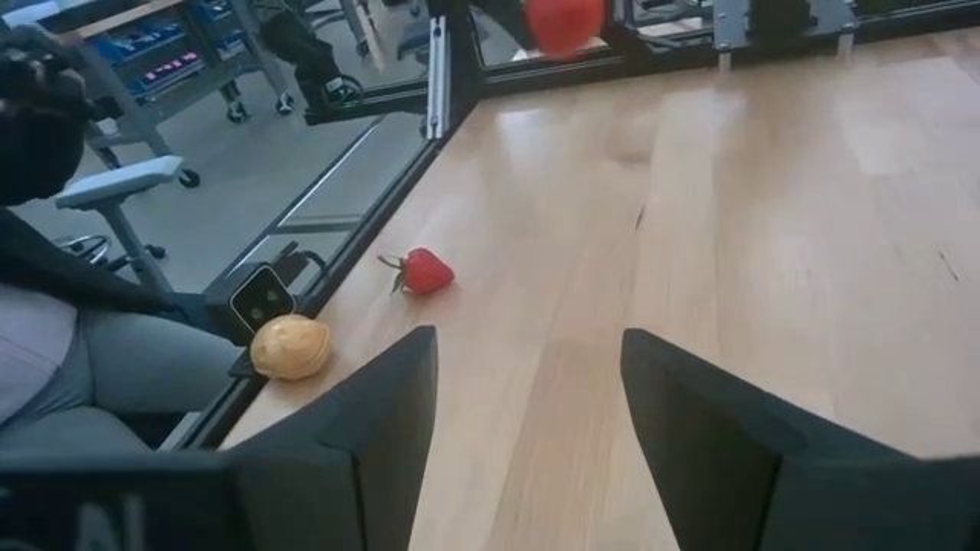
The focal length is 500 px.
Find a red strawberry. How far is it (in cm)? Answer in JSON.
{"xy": [426, 274], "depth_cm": 35.9}
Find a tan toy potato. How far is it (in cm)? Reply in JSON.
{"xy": [291, 346], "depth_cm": 31.5}
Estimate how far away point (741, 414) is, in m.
0.069
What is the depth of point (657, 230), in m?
0.357
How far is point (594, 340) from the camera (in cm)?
29.4
